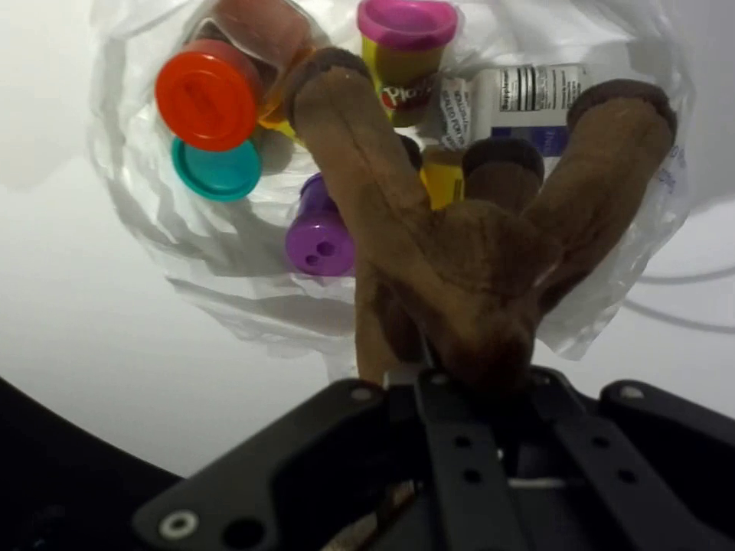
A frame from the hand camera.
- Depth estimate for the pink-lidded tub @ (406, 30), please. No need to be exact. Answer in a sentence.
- The pink-lidded tub @ (406, 30) is at a depth of 11in.
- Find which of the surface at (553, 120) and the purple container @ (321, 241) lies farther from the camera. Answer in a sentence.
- Measured from the camera, the farther of the surface at (553, 120) and the purple container @ (321, 241) is the purple container @ (321, 241).
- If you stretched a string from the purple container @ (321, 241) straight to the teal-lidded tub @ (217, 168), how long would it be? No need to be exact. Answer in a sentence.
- The direct distance between the purple container @ (321, 241) and the teal-lidded tub @ (217, 168) works out to 3in.
